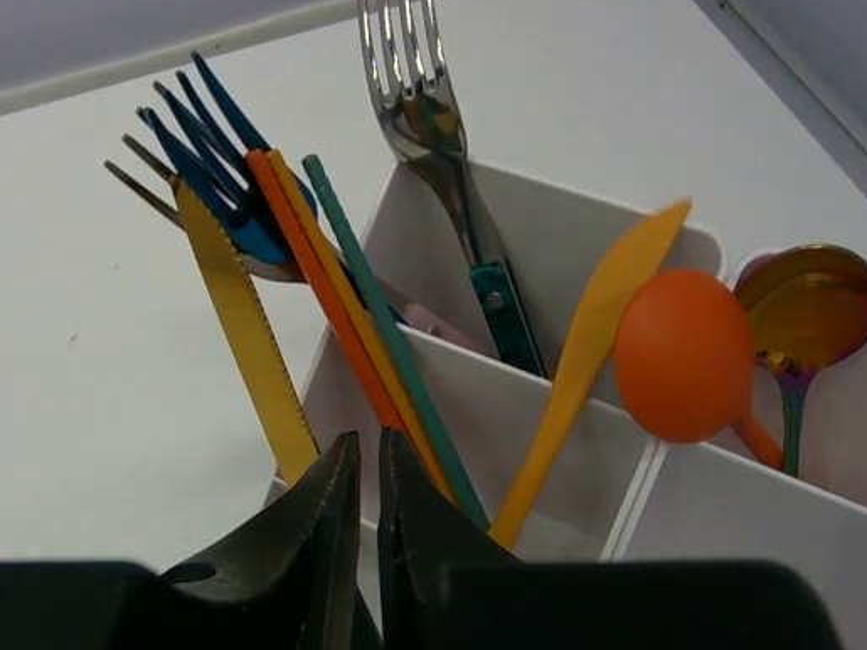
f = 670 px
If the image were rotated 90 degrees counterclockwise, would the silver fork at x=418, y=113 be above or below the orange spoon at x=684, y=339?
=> Below.
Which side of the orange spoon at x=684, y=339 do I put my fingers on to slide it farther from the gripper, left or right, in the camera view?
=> Left.
